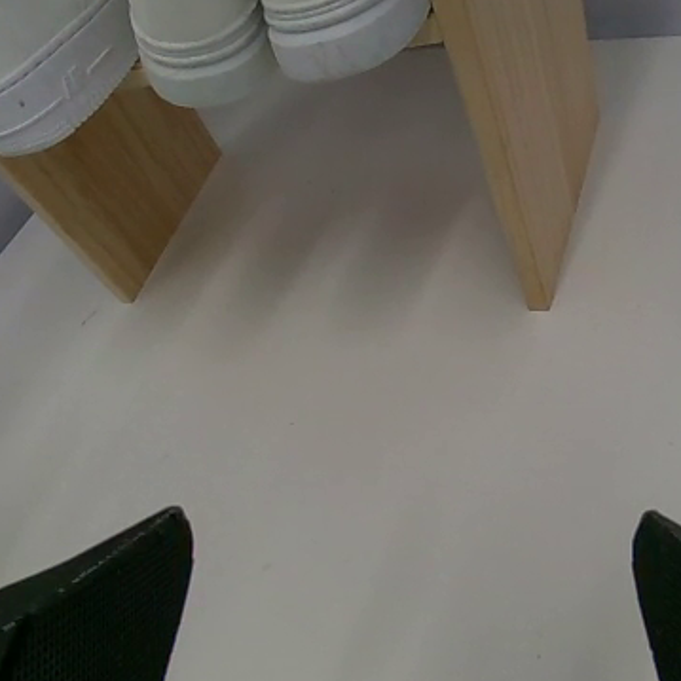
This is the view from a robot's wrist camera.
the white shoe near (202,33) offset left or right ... 4 inches to the left
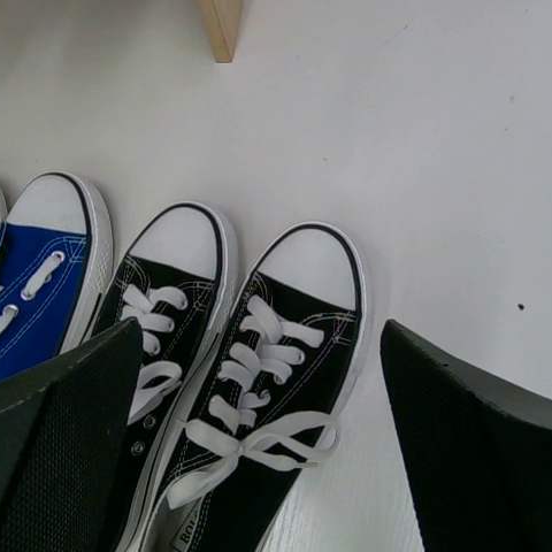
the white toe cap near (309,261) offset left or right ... 1 inch to the right
